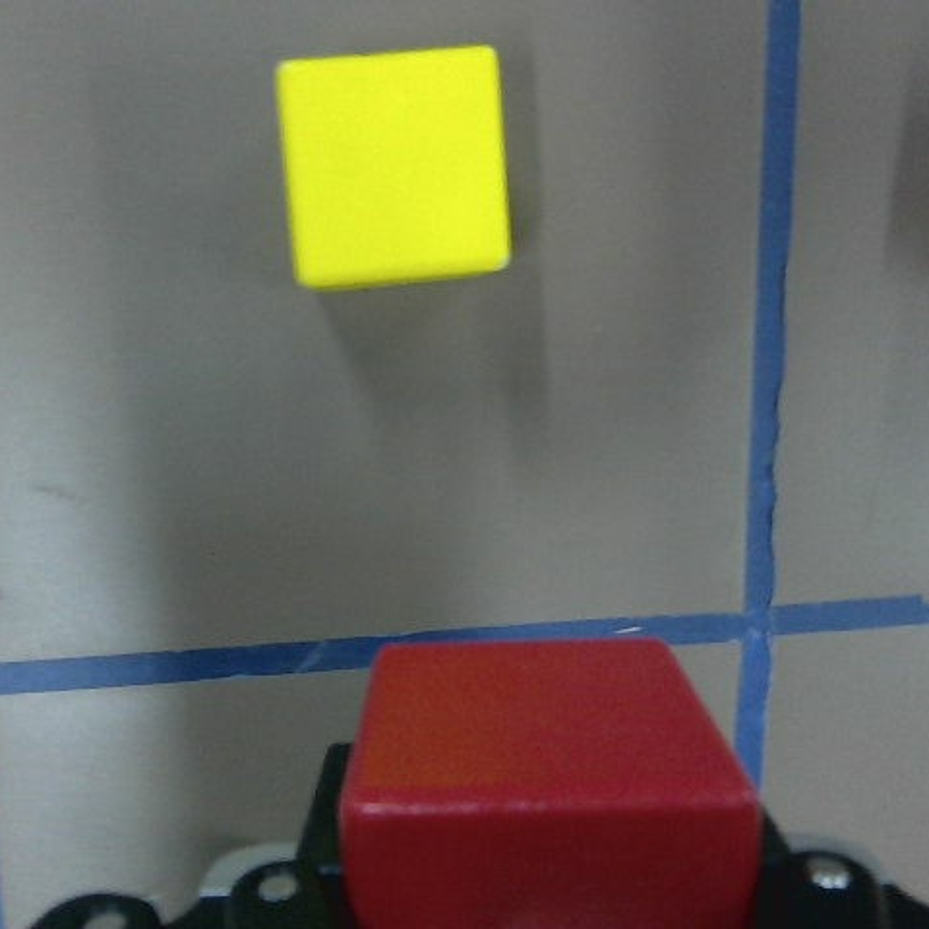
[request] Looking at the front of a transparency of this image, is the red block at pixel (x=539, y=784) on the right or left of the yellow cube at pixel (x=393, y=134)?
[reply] right
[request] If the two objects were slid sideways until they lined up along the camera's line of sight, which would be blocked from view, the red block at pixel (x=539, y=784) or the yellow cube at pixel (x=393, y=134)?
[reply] the yellow cube
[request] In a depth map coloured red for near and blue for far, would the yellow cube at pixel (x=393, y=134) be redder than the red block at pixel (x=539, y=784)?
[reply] no
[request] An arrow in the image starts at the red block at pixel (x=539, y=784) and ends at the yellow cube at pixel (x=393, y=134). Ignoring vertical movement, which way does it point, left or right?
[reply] left
